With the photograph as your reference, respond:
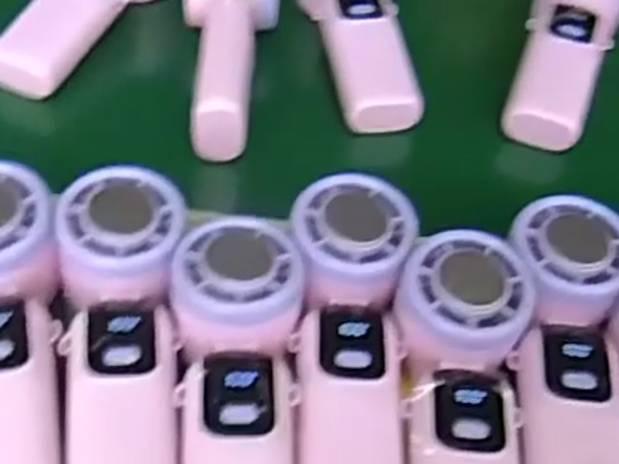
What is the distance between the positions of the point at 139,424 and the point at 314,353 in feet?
0.253

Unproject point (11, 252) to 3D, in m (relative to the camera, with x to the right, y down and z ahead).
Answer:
(-0.127, 0.009, 0.406)

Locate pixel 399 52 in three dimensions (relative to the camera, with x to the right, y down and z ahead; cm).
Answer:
(5.2, -10.5, 56.9)

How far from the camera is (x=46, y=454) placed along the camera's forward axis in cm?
37.1

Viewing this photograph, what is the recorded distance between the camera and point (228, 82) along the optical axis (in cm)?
52.5

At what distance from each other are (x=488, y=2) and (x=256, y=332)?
643 millimetres

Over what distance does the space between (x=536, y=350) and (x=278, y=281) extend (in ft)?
0.378

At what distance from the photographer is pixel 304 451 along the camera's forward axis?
0.379m

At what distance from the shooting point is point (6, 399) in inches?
14.96

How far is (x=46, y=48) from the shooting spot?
550 mm

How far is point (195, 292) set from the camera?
0.398 m

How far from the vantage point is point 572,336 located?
0.417 m

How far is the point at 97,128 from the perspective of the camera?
586 mm

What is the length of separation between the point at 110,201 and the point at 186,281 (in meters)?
0.053

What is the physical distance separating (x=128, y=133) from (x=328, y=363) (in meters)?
0.268

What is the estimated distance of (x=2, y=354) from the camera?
385 mm

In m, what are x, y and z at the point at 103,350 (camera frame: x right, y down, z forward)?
(-0.084, 0.048, 0.390)

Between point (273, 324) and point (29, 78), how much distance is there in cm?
23.7
